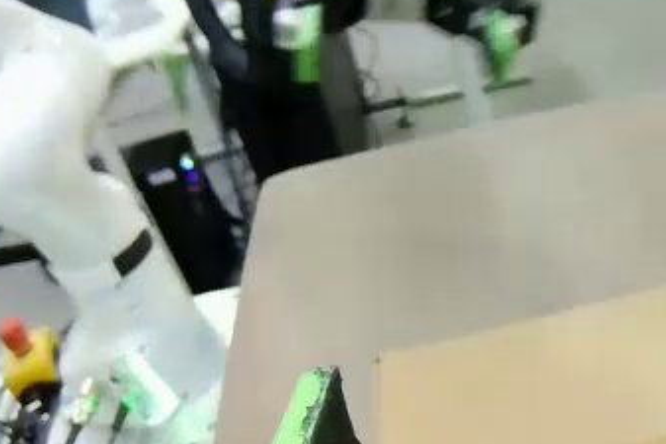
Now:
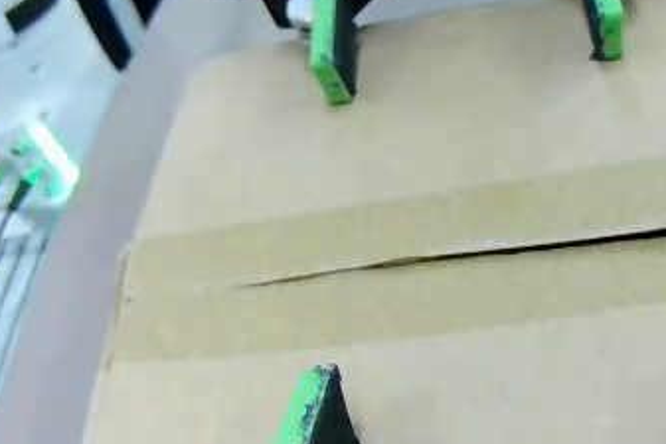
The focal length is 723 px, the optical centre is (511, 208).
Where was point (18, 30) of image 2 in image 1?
[124, 274]
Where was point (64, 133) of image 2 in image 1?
[162, 365]
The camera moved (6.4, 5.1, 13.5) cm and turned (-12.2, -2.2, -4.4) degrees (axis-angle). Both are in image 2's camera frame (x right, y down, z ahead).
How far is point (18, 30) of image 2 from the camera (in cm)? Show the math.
In image 1: (124, 274)
Lens distortion: too large to triangulate
Estimated depth ≈ 48.6 cm
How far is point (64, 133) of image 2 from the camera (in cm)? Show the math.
In image 1: (162, 365)
Lens distortion: too large to triangulate
Estimated depth ≈ 55.6 cm
